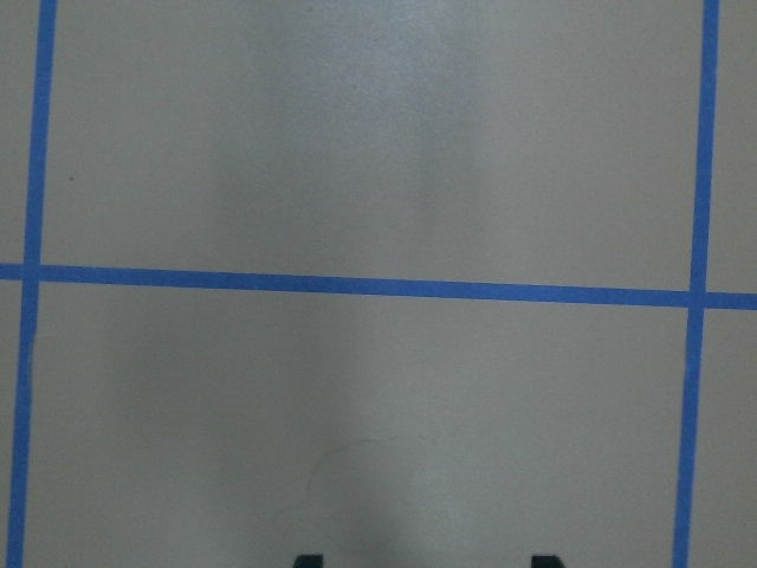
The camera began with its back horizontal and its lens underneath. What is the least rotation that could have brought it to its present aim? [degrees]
1

